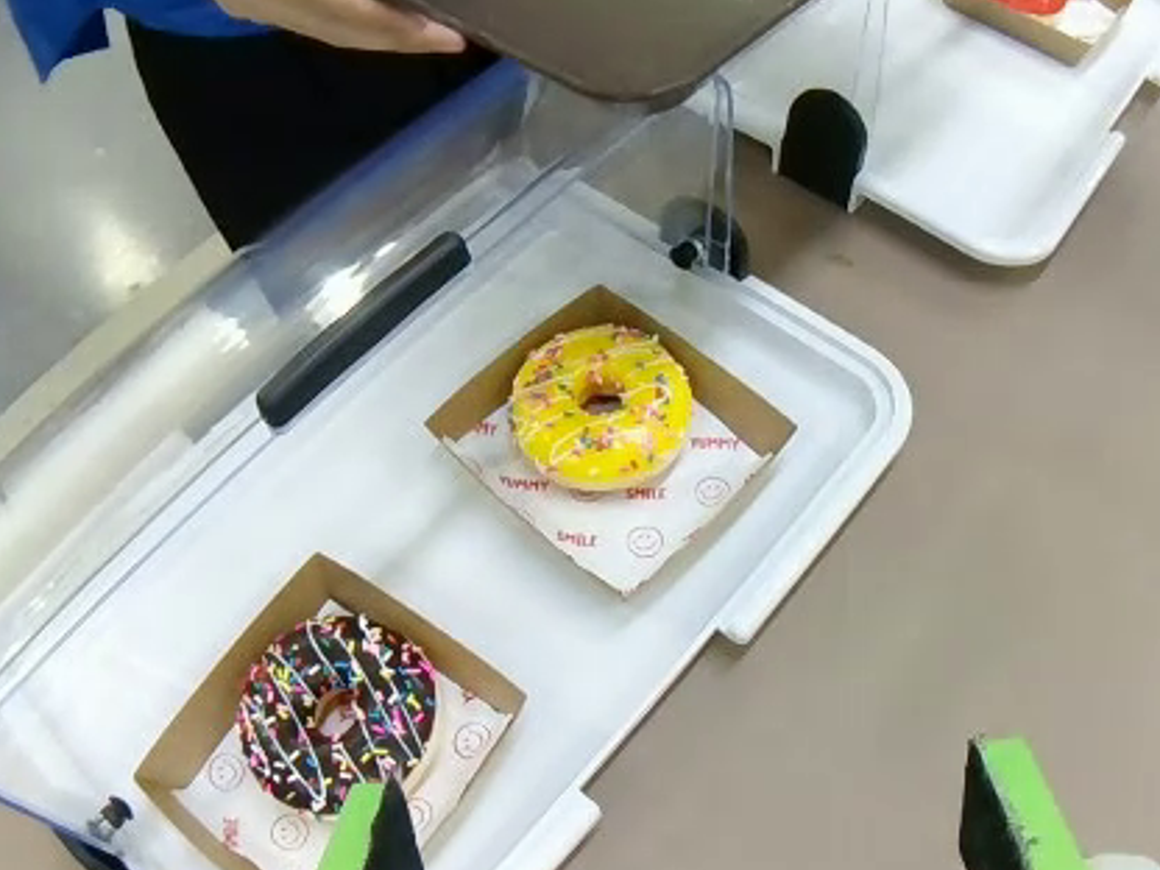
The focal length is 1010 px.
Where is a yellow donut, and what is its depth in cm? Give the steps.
Location: (600, 397)
Edge pixels: (511, 407), (690, 407)
Span in the image = 690 - 511 = 179 px
Real span ≈ 9.0 cm
Distance = focal length · real span / span in the image = 1010 · 9.0 / 179 = 50.8 cm
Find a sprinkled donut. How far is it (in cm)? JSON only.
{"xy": [338, 695], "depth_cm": 42.1}
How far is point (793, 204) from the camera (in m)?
0.625
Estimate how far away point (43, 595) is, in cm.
29.9
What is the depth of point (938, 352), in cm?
57.0
